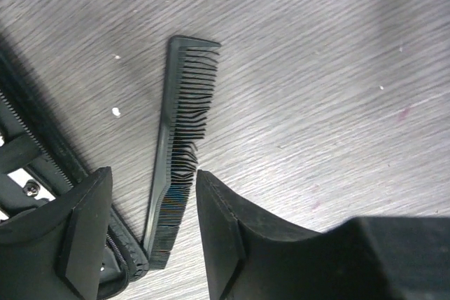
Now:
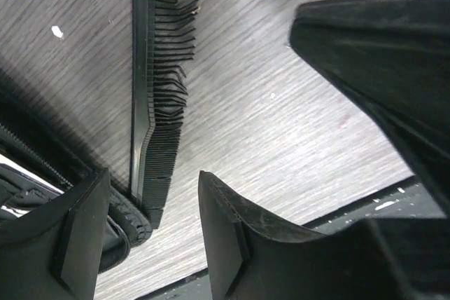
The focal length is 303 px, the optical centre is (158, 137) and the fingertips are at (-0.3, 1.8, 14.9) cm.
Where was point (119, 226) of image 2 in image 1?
[122, 258]
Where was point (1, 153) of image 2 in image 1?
[48, 190]
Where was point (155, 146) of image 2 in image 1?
[167, 201]
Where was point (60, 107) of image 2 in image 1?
[101, 163]
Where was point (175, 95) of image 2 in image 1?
[188, 163]
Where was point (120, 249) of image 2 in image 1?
[118, 282]
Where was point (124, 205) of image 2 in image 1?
[131, 245]
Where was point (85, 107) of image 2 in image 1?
[119, 166]
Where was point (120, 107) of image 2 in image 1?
[146, 170]
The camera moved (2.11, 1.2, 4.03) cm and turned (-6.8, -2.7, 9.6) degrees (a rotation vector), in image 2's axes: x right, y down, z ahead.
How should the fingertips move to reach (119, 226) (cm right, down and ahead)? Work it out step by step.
Same point in image 1: (122, 258)
Lens distortion: small
Without the rotation = (122, 258) rotated by (6.8, 2.7, -9.6) degrees = (154, 221)
Parallax in x = 154 - 119 = 35 px
Pixels from centre = 154 - 158 = -4 px
Depth = (focal length * move right - pixels from centre * move ahead) / parallax = (303 * 2.11 - (-4) * 4.03) / 35 = (639.33 - (-16.12)) / 35 = 655.45 / 35 = 18.7 cm
Right of the camera = (x - centre x) * depth / focal length = (119 - 158) * 18.7 / 303 = -2.4 cm
Down from the camera = (y - centre y) * depth / focal length = (226 - 137) * 18.7 / 303 = 5.5 cm
From the fingertips = (right, down, depth) - fingertips = (-2.4, 5.5, 18.7) - (-0.3, 1.8, 14.9) = (-2.1, 3.7, 3.8) cm
Between the fingers? no
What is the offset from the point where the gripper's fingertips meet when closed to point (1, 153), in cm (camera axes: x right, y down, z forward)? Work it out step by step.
Same point in image 1: (48, 190)
Lens distortion: small
Without the rotation = (48, 190) rotated by (6.8, 2.7, -9.6) degrees = (73, 169)
Parallax in x = 73 - 1 = 72 px
Pixels from centre = 73 - 158 = -85 px
Depth = (focal length * move right - pixels from centre * move ahead) / parallax = (303 * 2.11 - (-85) * 4.03) / 72 = (639.33 - (-342.55)) / 72 = 981.88 / 72 = 13.6 cm
Right of the camera = (x - centre x) * depth / focal length = (1 - 158) * 13.6 / 303 = -7.0 cm
Down from the camera = (y - centre y) * depth / focal length = (153 - 137) * 13.6 / 303 = 0.7 cm
From the fingertips = (right, down, depth) - fingertips = (-7.0, 0.7, 13.6) - (-0.3, 1.8, 14.9) = (-6.7, -1.1, -1.3) cm
Between the fingers? no
